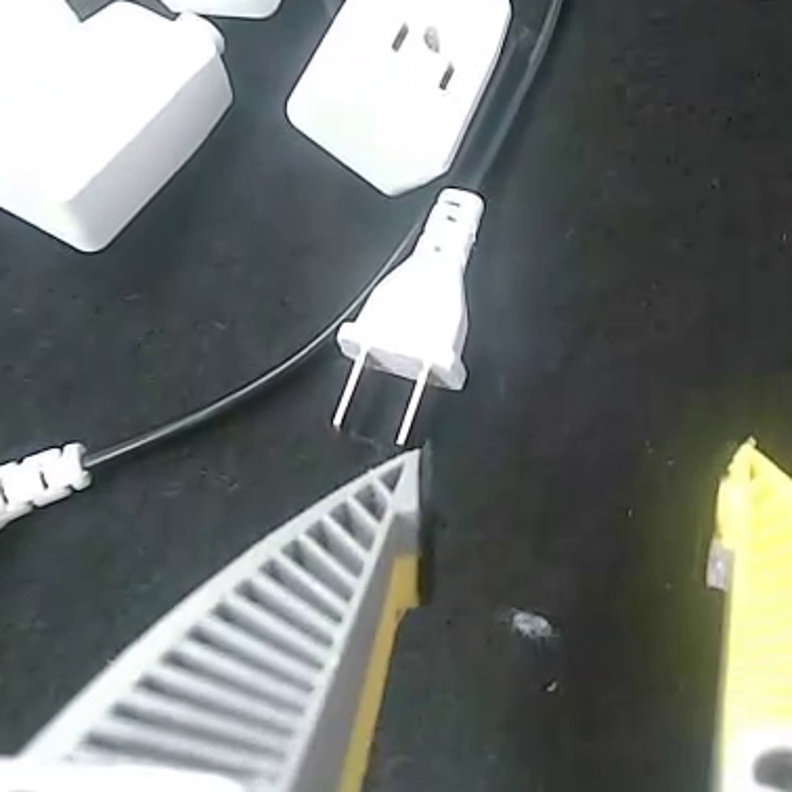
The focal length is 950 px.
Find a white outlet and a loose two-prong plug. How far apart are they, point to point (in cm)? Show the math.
White outlet: at (401, 57), depth ≈ 18.4 cm
Loose two-prong plug: at (407, 315), depth ≈ 17.7 cm
Difference in the image plane ≈ 5.0 cm
Depth difference = 18.4 − 17.7 = 0.7 cm
Straight-line distance = √(difference in the image plane² + depth difference²) = √(5.0² + 0.7²) = 5.0 cm
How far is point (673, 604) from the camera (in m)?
0.17
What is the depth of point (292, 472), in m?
0.18
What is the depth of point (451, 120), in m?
0.19
